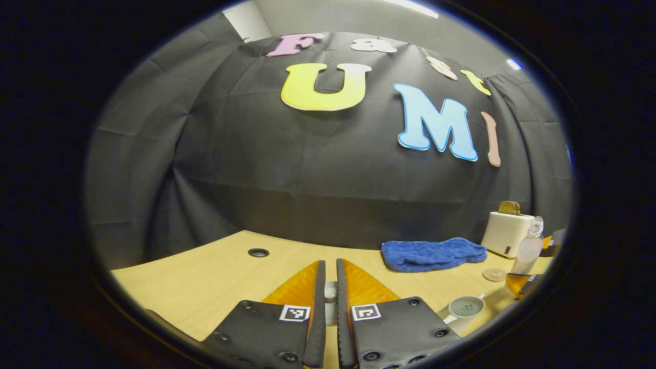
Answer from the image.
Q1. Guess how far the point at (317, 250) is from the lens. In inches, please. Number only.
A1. 17.9

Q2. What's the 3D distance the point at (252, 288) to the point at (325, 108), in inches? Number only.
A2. 22.7

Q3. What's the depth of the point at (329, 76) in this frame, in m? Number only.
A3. 0.504

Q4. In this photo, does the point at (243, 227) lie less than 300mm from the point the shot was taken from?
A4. nope

